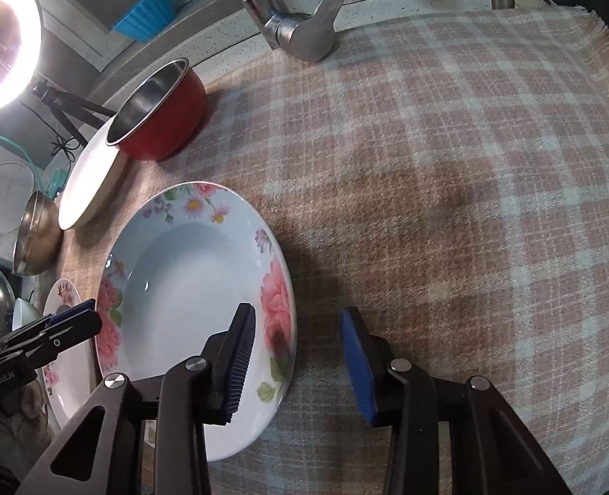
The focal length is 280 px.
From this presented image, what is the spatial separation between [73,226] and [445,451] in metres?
0.394

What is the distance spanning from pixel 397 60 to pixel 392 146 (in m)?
0.091

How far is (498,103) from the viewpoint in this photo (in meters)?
0.135

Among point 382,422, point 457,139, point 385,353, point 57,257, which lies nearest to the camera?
point 382,422

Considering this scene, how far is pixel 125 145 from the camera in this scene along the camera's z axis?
186 mm

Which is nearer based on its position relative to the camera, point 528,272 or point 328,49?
point 528,272

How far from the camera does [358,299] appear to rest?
14.1 centimetres

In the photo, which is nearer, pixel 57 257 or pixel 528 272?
pixel 528 272

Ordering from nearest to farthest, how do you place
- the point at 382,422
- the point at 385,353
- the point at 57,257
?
1. the point at 382,422
2. the point at 385,353
3. the point at 57,257

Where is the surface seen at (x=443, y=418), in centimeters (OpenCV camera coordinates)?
(4.3, 5.3, 6.5)

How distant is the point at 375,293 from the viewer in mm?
139

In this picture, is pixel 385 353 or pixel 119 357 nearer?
pixel 385 353

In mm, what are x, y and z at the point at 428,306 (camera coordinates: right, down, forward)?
(63, 30, 128)

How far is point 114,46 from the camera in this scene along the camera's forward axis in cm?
35.5

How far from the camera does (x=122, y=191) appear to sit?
0.255 meters

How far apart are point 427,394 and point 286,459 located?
0.380 ft

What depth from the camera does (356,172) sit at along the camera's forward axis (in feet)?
0.525

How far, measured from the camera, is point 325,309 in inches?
5.76

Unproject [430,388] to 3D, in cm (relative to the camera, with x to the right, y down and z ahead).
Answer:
(3.6, 4.1, 6.6)

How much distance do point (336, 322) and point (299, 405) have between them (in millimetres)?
52

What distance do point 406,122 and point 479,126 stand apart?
0.050m

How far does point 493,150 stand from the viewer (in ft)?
0.429

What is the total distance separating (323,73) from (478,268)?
7.33 inches
